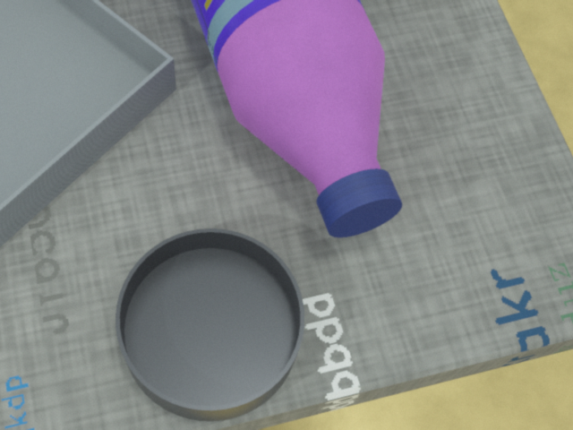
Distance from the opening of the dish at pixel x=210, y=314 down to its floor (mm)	16
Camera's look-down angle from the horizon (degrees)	65
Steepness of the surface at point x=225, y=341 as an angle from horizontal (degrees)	0
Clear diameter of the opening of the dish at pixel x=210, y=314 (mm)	67
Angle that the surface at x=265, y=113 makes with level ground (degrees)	69
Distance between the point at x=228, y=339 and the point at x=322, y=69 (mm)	109
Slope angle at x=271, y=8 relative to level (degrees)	22
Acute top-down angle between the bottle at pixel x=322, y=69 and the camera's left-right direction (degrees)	71
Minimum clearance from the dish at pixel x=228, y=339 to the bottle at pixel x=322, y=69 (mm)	20
